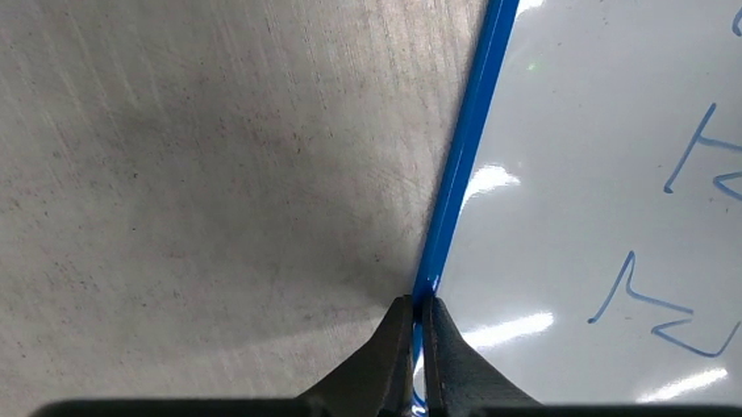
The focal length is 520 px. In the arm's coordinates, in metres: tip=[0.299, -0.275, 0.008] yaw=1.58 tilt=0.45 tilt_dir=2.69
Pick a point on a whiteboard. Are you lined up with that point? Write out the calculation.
Whiteboard: pixel (645, 241)
Spot straight below the gripper: (399, 309)
Offset right in the picture ≈ 0.076 m
Offset up in the picture ≈ 0.015 m
Picture right, in the arm's axes = (cos(yaw), sin(yaw)) = (cos(1.58), sin(1.58)) = (-0.009, 1.000)
Picture up, in the arm's axes = (-sin(yaw), cos(yaw)) = (-1.000, -0.009)
Move = offset right · picture right + offset up · picture up = 0.076 · (-0.009, 1.000) + 0.015 · (-1.000, -0.009) = (-0.016, 0.076) m
New position = tip + move = (0.299, -0.275) + (-0.016, 0.076) = (0.283, -0.199) m
Distance to move = √((-0.016)² + 0.076²) = 0.078 m
Lined up (within 0.02 m)? 0.078 ≥ 0.02, so no
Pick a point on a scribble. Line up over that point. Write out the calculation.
Scribble: pixel (659, 332)
Spot straight below the gripper: (399, 309)
Offset right in the picture ≈ 0.091 m
Offset up in the picture ≈ -0.021 m
Picture right, in the arm's axes = (cos(yaw), sin(yaw)) = (cos(1.58), sin(1.58)) = (-0.009, 1.000)
Picture up, in the arm's axes = (-sin(yaw), cos(yaw)) = (-1.000, -0.009)
Move = offset right · picture right + offset up · picture up = 0.091 · (-0.009, 1.000) + (-0.021) · (-1.000, -0.009) = (0.020, 0.091) m
New position = tip + move = (0.299, -0.275) + (0.020, 0.091) = (0.319, -0.184) m
Distance to move = √(0.020² + 0.091²) = 0.093 m
Already lined up (within 0.02 m)? 0.093 ≥ 0.02, so no
